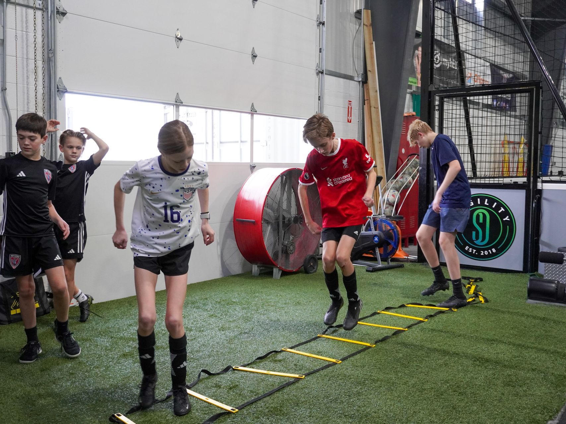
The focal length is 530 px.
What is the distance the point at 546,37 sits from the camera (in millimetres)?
11568

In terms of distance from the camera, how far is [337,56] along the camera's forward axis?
7951mm

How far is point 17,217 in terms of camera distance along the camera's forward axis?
10.7ft

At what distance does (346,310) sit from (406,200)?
445 cm

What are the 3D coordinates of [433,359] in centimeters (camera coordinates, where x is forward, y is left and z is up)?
(336, -95, -93)

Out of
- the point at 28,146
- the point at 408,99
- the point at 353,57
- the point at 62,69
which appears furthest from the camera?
the point at 408,99

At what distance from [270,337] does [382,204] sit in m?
3.89

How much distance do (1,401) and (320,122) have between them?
99.0 inches

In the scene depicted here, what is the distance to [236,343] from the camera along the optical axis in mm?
3747

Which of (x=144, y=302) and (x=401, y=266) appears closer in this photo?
(x=144, y=302)

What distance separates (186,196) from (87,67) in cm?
279

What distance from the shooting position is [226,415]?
8.39ft

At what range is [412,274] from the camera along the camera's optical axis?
6.34 meters

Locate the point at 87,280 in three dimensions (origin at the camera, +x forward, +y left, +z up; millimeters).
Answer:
(4864, 1822, -640)

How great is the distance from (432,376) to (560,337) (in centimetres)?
139

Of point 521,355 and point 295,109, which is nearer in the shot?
point 521,355

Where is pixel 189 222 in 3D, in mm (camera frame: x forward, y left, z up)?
(2677, 478, -55)

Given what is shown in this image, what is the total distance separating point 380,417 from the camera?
8.30ft

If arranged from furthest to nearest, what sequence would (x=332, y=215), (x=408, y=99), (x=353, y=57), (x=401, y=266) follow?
(x=408, y=99) → (x=353, y=57) → (x=401, y=266) → (x=332, y=215)

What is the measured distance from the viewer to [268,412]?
102 inches

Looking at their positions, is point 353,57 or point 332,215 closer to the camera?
point 332,215

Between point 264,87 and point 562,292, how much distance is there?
4.07m

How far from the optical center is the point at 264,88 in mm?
6703
